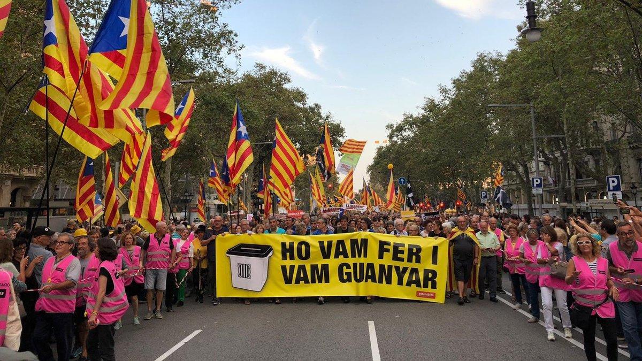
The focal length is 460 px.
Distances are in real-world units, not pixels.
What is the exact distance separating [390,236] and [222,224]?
158 inches

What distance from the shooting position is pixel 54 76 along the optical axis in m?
7.06

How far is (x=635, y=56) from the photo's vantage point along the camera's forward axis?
18.2m

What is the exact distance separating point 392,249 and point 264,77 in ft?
119

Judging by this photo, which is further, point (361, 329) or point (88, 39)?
point (88, 39)

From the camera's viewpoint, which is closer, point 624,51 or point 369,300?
point 369,300

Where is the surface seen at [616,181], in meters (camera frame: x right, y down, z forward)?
(9.63, 0.03, 14.99)

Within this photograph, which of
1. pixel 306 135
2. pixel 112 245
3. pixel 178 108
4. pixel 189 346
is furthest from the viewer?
pixel 306 135

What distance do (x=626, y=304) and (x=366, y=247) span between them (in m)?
5.04

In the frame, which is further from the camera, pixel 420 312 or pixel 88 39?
pixel 88 39

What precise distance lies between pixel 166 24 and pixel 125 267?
18737 mm

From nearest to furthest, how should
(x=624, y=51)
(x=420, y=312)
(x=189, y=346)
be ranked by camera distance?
(x=189, y=346), (x=420, y=312), (x=624, y=51)

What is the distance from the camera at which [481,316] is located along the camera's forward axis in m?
8.32

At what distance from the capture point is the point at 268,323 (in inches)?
309

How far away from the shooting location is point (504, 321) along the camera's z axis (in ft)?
26.2

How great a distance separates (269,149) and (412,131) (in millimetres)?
19580

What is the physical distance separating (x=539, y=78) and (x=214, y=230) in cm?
2144

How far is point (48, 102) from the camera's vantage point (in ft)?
25.8

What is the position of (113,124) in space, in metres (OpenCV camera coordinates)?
(-3.60, -0.97, 7.98)

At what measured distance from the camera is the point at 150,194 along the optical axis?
862cm

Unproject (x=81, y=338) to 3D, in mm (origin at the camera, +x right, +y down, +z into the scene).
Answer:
(-3288, 2162, 6297)

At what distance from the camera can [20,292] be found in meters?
5.64

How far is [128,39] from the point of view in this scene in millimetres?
7414
